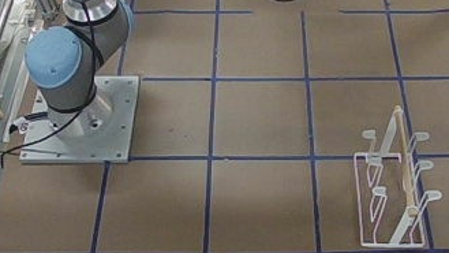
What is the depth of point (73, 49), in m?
1.02
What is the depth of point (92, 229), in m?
1.09
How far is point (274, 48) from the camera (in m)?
1.35
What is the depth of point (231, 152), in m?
1.19
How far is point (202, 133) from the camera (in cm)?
121.7
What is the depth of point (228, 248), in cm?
106.8
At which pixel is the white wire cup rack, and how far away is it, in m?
(392, 203), 1.113 m
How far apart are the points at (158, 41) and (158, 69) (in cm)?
9.7
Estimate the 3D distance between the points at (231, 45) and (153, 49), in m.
0.21
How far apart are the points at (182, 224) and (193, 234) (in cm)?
3.3
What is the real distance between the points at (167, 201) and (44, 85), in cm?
35.2
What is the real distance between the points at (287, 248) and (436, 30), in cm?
76.5
